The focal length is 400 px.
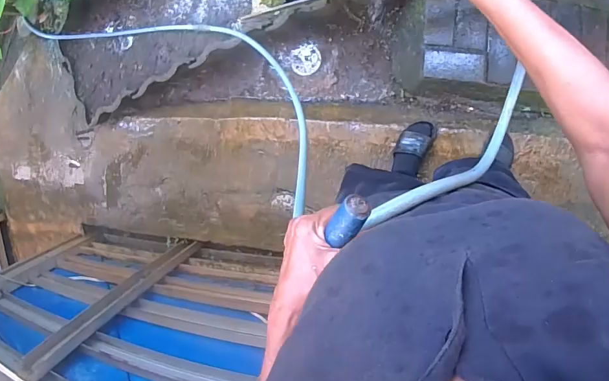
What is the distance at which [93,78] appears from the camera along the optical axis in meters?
1.485

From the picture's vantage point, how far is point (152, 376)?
82.7 centimetres

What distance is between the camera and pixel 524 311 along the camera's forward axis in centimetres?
17.5

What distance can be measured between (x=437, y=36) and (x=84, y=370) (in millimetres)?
1404

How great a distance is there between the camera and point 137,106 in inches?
61.12

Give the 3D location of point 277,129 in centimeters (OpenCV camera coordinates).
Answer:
(-9.4, -20.8, 135.5)

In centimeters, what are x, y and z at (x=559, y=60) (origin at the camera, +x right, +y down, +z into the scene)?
(20.7, -11.1, 26.8)

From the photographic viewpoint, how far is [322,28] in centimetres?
131.6

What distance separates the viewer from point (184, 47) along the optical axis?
4.430ft

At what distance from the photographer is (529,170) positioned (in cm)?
114.3

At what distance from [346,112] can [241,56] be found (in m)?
0.460

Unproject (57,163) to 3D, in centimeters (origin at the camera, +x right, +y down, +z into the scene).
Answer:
(-123.7, -12.4, 169.0)

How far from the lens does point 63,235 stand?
69.98 inches

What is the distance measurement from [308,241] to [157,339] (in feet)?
2.969

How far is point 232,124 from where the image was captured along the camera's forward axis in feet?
4.641
